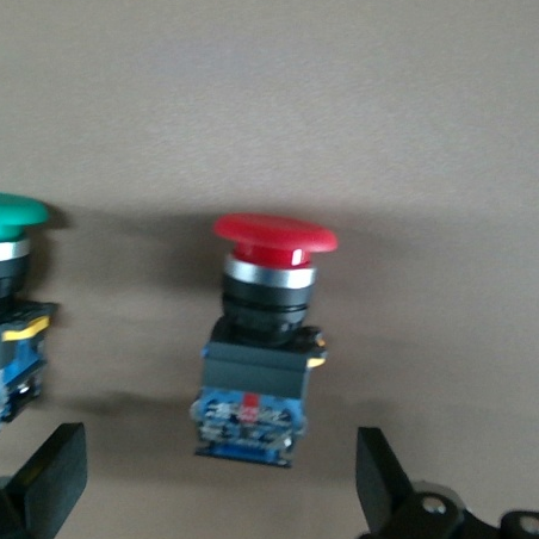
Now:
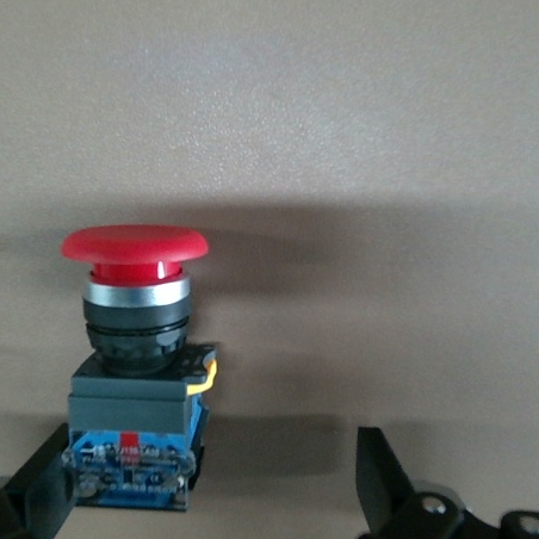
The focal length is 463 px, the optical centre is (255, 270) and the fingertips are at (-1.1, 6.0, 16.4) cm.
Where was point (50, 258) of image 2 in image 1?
[178, 241]
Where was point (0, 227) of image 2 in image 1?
[136, 212]
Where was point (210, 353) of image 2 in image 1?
[318, 334]
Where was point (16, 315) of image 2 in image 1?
[143, 291]
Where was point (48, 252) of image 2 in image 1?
[176, 236]
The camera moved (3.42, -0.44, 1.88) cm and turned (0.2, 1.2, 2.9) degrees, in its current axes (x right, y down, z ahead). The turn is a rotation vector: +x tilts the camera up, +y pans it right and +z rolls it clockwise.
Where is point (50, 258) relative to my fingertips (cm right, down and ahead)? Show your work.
Match in image 1: (178, 241)
Lens distortion: small
Without the rotation = (178, 241) rotated by (-0.2, -1.2, -2.9) degrees = (167, 247)
Shift in x = 167 - 50 = 117 px
Pixels from centre = 167 - 255 = -88 px
Depth = (focal length * move right - pixels from centre * move ahead) / shift = (463 * 3.42 - (-88) * 1.88) / 117 = (1583.46 - (-165.44)) / 117 = 1748.9 / 117 = 14.9 cm
Right of the camera = (x - centre x) * depth / focal length = (50 - 255) * 14.9 / 463 = -6.6 cm
Down from the camera = (y - centre y) * depth / focal length = (258 - 270) * 14.9 / 463 = -0.4 cm
Offset = (right, down, depth) - fingertips = (-6.6, -0.4, 14.9) - (-1.1, 6.0, 16.4) = (-5.5, -6.4, -1.5) cm
Between the fingers? no
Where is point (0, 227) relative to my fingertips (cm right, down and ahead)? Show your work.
Match in image 1: (136, 212)
Lens distortion: small
Without the rotation = (136, 212) rotated by (-0.2, -1.2, -2.9) degrees = (123, 220)
Shift in x = 123 - 0 = 123 px
Pixels from centre = 123 - 255 = -132 px
Depth = (focal length * move right - pixels from centre * move ahead) / shift = (463 * 3.42 - (-132) * 1.88) / 123 = (1583.46 - (-248.16)) / 123 = 1831.62 / 123 = 14.9 cm
Right of the camera = (x - centre x) * depth / focal length = (0 - 255) * 14.9 / 463 = -8.2 cm
Down from the camera = (y - centre y) * depth / focal length = (227 - 270) * 14.9 / 463 = -1.4 cm
Offset = (right, down, depth) - fingertips = (-8.2, -1.4, 14.9) - (-1.1, 6.0, 16.4) = (-7.1, -7.4, -1.5) cm
Between the fingers? no
